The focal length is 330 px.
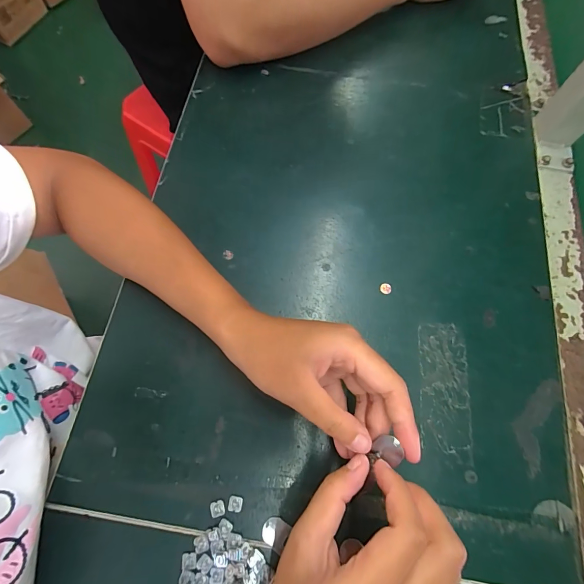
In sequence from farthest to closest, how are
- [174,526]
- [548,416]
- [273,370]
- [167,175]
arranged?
[167,175] > [548,416] > [174,526] > [273,370]

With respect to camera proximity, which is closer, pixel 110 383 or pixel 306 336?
pixel 306 336

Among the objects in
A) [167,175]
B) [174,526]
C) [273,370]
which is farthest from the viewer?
[167,175]

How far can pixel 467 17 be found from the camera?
0.464m

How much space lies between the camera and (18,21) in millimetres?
1414

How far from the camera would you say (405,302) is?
30.8cm

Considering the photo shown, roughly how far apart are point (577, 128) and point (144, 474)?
1.792 ft

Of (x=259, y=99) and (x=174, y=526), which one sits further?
(x=259, y=99)

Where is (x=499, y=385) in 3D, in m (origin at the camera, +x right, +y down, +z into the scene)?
(0.178, 0.080, 0.283)

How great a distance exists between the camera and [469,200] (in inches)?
13.91

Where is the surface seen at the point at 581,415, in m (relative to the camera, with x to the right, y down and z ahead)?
(0.244, 0.105, 0.278)

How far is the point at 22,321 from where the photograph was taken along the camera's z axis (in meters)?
0.310

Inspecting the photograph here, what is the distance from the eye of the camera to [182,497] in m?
0.251

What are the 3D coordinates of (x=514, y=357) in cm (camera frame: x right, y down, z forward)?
(19.7, 5.8, 29.2)

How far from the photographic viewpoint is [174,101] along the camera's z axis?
611mm

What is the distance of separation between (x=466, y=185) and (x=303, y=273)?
20.9 cm

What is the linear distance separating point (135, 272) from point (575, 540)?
394 millimetres

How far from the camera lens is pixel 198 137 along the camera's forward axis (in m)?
0.369

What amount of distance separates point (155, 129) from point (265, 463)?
751 millimetres

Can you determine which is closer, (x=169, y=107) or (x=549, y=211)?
(x=549, y=211)

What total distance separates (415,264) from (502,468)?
0.184 metres

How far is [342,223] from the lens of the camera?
335 millimetres

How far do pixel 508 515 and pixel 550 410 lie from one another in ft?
0.300
